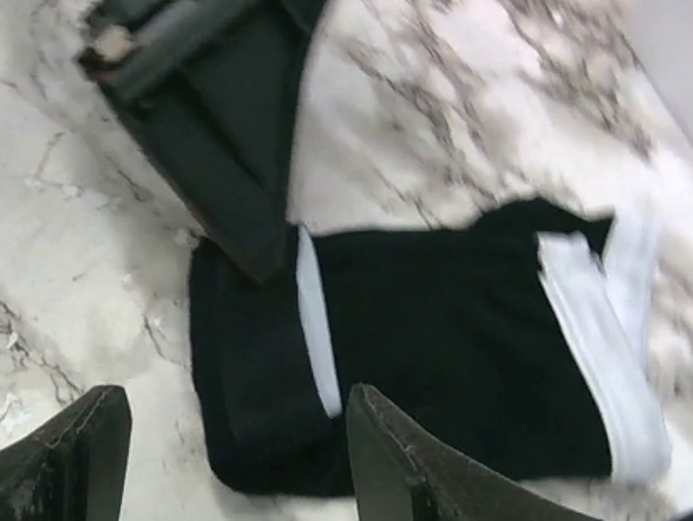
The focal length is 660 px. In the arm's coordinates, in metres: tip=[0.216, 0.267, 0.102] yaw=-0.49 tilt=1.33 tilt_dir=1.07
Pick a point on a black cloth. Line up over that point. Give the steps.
Black cloth: pixel (442, 319)
Going straight down, the gripper lands at: (238, 474)
Error right in the picture ≈ 0.072 m
Error up in the picture ≈ 0.053 m
Picture right, in the arm's axes = (cos(yaw), sin(yaw)) = (cos(-0.49), sin(-0.49)) = (0.882, -0.471)
Picture up, in the arm's axes = (-sin(yaw), cos(yaw)) = (0.471, 0.882)
Move = error right × picture right + error up × picture up = 0.072 × (0.882, -0.471) + 0.053 × (0.471, 0.882) = (0.088, 0.013) m
New position = tip + move = (0.216, 0.267) + (0.088, 0.013) = (0.304, 0.280) m
Distance to move = √(0.088² + 0.013²) = 0.089 m
Already lined up (within 0.02 m)? 0.089 ≥ 0.02, so no
